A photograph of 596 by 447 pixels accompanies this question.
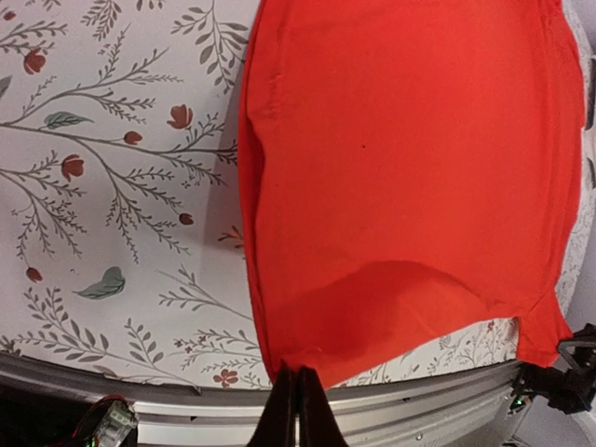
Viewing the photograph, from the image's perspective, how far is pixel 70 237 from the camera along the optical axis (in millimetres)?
124

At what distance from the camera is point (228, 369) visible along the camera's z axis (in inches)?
6.83

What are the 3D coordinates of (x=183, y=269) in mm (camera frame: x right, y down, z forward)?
(-56, 25, 153)

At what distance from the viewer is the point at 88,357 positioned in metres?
0.135

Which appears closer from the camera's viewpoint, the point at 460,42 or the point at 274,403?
the point at 274,403

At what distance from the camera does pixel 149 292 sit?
5.76 inches

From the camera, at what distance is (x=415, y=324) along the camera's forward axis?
0.233m

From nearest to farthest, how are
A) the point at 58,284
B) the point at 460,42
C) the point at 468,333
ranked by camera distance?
the point at 58,284 < the point at 460,42 < the point at 468,333

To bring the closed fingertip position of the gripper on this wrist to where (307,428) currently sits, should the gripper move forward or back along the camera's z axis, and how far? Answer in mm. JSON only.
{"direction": "back", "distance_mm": 32}

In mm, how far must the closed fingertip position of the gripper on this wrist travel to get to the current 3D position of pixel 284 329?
87

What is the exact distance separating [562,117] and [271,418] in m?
0.474

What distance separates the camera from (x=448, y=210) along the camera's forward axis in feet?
0.732

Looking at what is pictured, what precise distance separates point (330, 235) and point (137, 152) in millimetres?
112

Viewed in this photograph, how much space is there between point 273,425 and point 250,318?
0.374 ft

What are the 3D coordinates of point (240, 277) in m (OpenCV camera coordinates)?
(-0.029, 0.031, 0.167)

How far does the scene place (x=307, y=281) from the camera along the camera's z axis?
0.595ft

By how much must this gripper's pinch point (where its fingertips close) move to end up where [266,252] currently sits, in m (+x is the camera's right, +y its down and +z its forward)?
(-0.015, -0.034, 0.074)

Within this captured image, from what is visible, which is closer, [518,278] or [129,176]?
[129,176]

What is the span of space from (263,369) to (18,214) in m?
0.164

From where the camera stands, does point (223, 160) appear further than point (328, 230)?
No

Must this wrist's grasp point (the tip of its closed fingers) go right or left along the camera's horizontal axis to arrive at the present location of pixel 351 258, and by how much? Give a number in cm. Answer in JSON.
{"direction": "right", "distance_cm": 3.4}

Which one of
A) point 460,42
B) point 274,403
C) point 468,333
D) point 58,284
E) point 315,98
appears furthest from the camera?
point 468,333

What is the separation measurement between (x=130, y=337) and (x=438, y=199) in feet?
0.715

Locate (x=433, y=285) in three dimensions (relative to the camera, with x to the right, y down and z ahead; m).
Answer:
(0.109, 0.052, 0.232)

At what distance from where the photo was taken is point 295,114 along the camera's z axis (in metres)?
0.160

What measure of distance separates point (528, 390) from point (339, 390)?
53.0 cm

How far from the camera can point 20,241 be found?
11.2 cm
